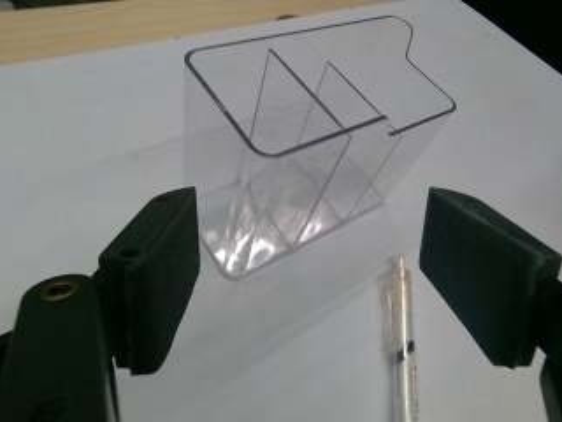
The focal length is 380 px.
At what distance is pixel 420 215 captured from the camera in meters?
0.265

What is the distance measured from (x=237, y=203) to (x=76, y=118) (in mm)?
155

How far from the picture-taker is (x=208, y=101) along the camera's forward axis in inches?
5.74

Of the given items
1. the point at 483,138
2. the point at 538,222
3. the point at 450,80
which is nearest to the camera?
the point at 538,222

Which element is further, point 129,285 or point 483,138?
point 483,138

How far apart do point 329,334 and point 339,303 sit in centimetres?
2.0

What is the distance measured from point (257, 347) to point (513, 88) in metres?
0.382

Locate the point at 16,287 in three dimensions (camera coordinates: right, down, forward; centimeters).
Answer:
(-12.7, 3.7, 18.3)

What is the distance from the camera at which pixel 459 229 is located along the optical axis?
0.091m

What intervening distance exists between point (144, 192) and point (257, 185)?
0.107 meters

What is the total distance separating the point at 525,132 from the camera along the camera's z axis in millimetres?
353

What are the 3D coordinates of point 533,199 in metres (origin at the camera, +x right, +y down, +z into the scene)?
(0.201, -0.009, 0.300)

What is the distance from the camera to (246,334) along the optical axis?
0.635 feet

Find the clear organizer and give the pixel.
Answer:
(301, 166)

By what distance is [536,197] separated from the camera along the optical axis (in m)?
0.303

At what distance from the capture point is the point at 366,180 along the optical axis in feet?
0.673

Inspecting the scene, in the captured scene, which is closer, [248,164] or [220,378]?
[248,164]

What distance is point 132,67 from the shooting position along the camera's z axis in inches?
11.23
